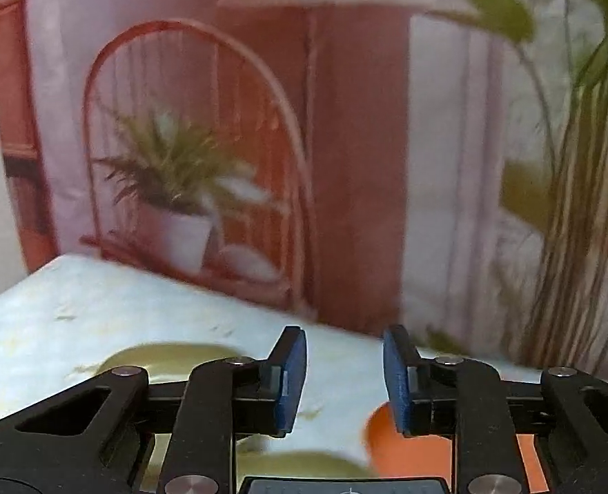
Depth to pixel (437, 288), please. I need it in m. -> 0.543
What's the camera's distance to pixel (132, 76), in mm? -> 662
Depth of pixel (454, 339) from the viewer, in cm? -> 55.6
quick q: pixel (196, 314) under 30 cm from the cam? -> no
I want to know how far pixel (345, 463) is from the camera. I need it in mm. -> 325
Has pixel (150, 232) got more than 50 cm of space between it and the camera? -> yes
